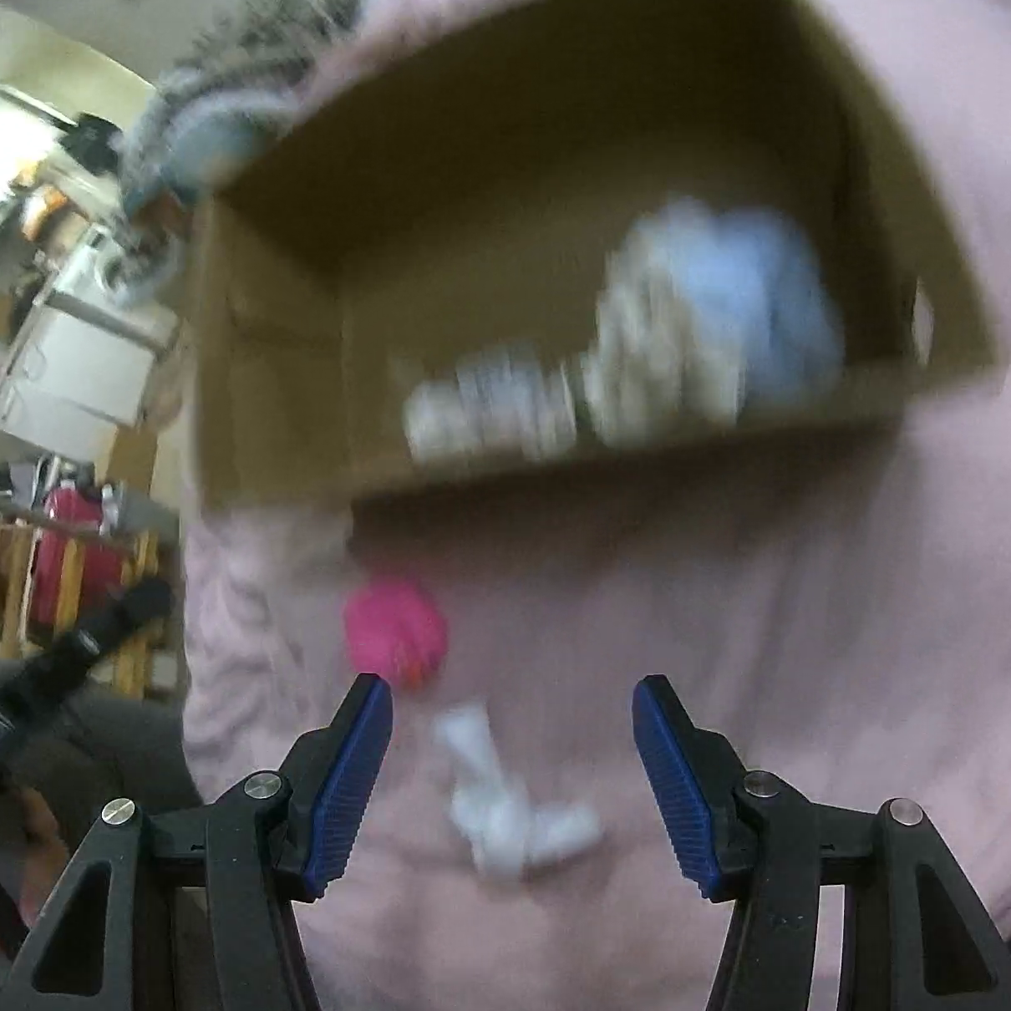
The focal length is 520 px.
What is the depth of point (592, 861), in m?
0.160
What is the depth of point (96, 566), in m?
1.191
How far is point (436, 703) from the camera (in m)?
0.218
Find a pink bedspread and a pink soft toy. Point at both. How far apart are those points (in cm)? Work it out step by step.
Pink bedspread: at (944, 612), depth ~ 12.2 cm
Pink soft toy: at (392, 623), depth ~ 20.6 cm
Offset in the image plane ~ 18.9 cm
Depth offset = 20.6 - 12.2 = 8.4 cm
Total distance = sqrt(offset in the image plane**2 + depth offset**2) = sqrt(18.9**2 + 8.4**2) = 20.7 cm
